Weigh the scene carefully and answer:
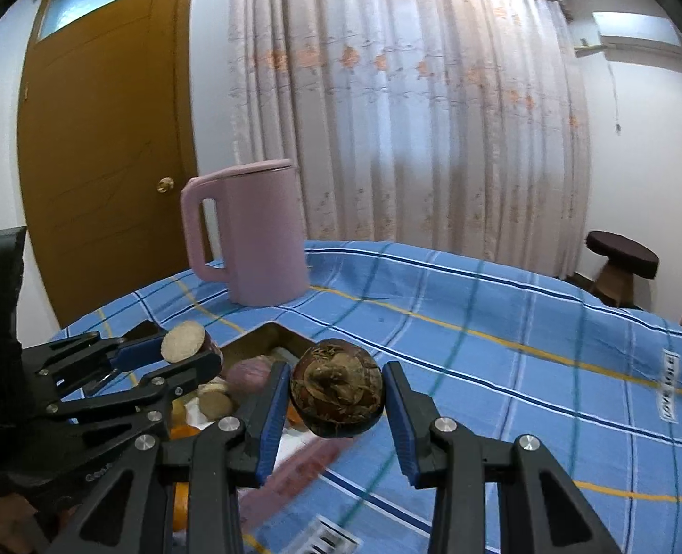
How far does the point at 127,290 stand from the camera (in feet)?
2.960

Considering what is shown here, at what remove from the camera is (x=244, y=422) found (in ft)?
0.244

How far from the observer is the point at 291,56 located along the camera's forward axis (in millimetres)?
819

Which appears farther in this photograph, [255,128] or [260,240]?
[255,128]

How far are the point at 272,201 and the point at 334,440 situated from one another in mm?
317

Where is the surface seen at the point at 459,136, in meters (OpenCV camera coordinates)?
(0.557, -0.665, 1.163)

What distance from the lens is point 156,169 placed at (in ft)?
2.804

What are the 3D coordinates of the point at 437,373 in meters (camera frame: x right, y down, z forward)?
(0.100, 0.098, 0.275)

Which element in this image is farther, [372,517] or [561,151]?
[561,151]

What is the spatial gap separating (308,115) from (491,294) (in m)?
0.893

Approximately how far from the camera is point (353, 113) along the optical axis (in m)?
0.960

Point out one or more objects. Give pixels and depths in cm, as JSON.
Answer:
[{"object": "tray", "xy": [263, 335], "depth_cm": 30.1}, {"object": "dark brown round taro", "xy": [337, 396], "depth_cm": 9.8}]

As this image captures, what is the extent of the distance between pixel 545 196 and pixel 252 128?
1.771 metres

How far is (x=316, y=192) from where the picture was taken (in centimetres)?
103.7

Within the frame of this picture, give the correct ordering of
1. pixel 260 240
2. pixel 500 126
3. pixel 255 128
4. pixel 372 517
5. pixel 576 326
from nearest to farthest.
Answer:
pixel 372 517 < pixel 576 326 < pixel 260 240 < pixel 255 128 < pixel 500 126

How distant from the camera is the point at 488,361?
0.917ft

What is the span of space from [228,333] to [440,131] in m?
1.207

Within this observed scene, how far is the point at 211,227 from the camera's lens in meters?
1.042
